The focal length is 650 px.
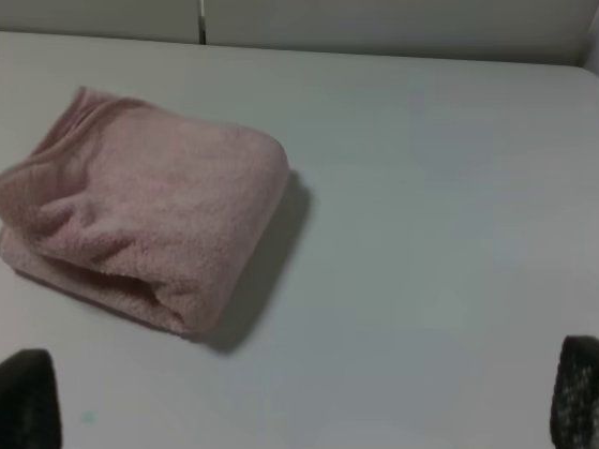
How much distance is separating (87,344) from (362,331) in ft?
0.58

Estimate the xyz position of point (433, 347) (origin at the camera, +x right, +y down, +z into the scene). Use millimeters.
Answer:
(88, 81, 431)

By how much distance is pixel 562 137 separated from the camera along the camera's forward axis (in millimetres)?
596

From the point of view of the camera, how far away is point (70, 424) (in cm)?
37.7

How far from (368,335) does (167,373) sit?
13.2 centimetres

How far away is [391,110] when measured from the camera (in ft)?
1.99

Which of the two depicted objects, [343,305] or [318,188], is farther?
[318,188]

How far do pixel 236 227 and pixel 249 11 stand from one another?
30.9cm

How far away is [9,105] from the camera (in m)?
0.57

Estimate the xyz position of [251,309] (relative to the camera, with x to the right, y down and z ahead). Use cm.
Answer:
(-3.3, 5.7, 44.0)

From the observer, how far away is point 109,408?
0.38m

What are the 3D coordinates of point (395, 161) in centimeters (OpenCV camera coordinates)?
(8.2, -5.4, 55.6)

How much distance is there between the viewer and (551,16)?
0.66m

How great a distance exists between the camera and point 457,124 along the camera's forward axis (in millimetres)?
598

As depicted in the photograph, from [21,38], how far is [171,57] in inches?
5.90

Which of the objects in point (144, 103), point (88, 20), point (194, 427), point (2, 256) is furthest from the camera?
point (88, 20)

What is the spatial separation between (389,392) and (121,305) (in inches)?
7.10

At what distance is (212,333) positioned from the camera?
42.4 cm

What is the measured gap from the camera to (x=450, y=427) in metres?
0.40

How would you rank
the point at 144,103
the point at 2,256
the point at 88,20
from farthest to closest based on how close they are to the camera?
the point at 88,20, the point at 144,103, the point at 2,256

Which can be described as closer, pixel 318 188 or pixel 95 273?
pixel 95 273

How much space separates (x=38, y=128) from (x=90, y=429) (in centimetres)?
28.5

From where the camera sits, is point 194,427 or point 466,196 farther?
point 466,196
